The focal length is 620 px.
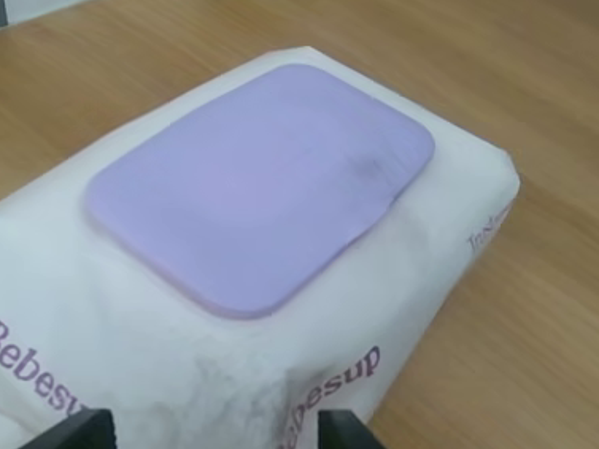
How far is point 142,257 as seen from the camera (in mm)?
157

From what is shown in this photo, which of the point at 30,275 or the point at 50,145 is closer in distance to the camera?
the point at 30,275

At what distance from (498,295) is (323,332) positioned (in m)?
0.16

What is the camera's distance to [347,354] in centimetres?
16.4

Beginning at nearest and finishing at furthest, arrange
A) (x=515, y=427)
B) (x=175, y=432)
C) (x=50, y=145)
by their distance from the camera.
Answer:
(x=175, y=432) < (x=515, y=427) < (x=50, y=145)

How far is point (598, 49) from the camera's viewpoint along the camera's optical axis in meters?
0.48

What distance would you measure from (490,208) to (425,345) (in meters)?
0.07

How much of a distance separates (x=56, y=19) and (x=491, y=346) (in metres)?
0.29

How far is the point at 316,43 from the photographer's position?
1.300 ft

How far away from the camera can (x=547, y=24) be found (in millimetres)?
488

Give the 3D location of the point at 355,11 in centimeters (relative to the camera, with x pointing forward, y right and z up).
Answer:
(43.3, 3.7, 14.4)

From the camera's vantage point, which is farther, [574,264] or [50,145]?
[574,264]

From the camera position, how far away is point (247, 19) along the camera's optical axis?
15.58 inches

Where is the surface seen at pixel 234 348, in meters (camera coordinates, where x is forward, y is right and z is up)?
(0.149, -0.016, -0.030)

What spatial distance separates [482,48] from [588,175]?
12.6 cm

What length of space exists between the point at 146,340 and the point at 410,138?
0.401 feet

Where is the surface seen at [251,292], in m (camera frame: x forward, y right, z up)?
(0.153, -0.012, -0.017)

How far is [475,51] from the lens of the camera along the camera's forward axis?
436mm

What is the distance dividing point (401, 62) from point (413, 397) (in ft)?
0.78

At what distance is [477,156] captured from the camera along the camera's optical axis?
0.23 metres

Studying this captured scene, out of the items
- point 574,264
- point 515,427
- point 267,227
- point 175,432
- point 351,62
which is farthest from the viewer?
point 351,62

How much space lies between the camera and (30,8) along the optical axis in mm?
346

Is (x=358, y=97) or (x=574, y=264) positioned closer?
(x=358, y=97)
